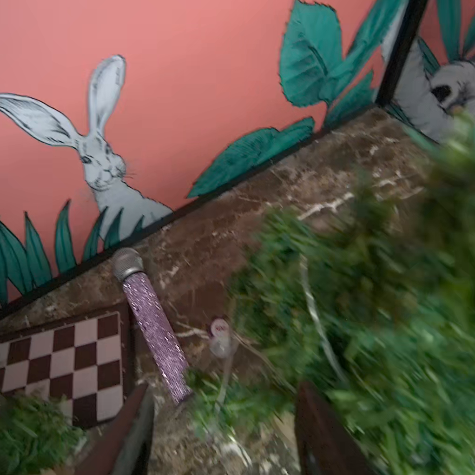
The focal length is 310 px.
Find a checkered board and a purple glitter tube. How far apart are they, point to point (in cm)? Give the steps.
Checkered board: pixel (68, 357), depth ≈ 43.5 cm
Purple glitter tube: pixel (155, 326), depth ≈ 44.5 cm
Gap in the image plane ≈ 12.4 cm
Depth gap = 44.5 − 43.5 = 1.0 cm
Total distance = √(gap in the image plane² + depth gap²) = √(12.4² + 1.0²) = 12.4 cm
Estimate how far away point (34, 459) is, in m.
0.245
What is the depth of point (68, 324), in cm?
46.3
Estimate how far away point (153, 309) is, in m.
0.461
